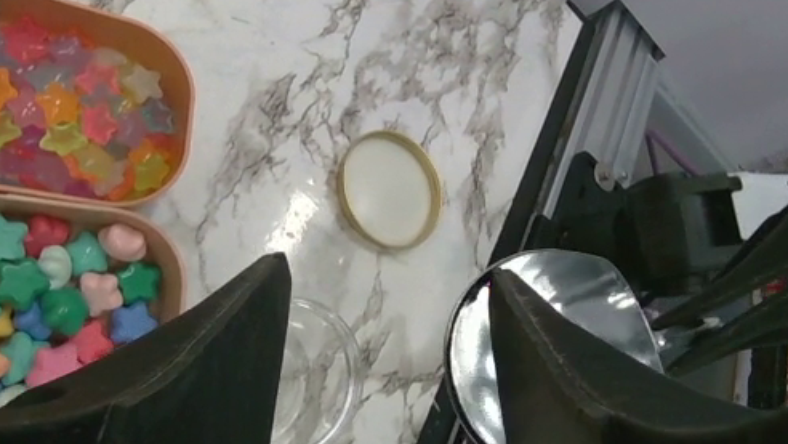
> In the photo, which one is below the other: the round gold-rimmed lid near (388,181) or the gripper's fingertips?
the gripper's fingertips
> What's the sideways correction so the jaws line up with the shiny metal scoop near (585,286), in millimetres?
right: 61
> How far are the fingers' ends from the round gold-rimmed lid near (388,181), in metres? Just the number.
0.309
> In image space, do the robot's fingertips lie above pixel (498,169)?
no
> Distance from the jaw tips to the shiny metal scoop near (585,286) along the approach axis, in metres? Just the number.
0.026
